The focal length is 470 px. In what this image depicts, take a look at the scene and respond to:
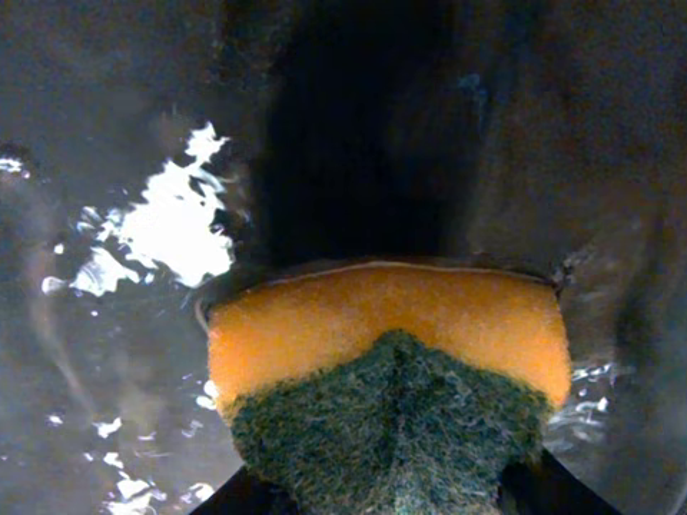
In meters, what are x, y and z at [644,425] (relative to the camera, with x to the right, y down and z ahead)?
(0.071, 0.040, 0.103)

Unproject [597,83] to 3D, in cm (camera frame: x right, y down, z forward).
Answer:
(4.0, -2.7, 6.9)

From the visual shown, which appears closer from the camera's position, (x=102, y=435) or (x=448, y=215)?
(x=448, y=215)

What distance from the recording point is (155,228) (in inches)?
3.04

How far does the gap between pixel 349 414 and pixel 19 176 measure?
2.43 inches

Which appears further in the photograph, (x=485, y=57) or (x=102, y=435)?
(x=102, y=435)

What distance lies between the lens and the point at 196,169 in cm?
7.3

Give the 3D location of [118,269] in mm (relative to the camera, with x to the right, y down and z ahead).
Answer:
(-38, 2, 81)

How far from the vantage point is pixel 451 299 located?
0.07m

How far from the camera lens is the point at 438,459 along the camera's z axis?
68mm

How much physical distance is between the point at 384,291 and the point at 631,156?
0.05 metres

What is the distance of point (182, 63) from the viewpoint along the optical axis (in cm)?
6.8

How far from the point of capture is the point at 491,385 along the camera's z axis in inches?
2.66

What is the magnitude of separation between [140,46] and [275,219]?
0.100 feet

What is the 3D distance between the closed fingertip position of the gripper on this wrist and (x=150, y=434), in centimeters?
4.6

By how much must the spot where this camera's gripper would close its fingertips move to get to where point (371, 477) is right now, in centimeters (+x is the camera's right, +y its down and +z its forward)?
(-0.4, -0.2, -2.5)

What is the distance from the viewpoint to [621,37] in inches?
2.68

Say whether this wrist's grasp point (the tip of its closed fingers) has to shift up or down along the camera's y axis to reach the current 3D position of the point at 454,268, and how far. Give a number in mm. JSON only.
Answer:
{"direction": "up", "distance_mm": 33}

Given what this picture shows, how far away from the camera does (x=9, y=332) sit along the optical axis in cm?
8.7

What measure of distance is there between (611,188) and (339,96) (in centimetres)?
4.8

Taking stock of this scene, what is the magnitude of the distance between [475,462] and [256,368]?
3.6 centimetres

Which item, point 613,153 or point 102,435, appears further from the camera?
point 102,435

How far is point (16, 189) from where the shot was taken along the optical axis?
0.08 meters

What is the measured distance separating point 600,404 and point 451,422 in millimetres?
54

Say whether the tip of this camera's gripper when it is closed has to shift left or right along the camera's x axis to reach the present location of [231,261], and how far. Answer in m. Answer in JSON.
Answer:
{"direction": "left", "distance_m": 0.027}
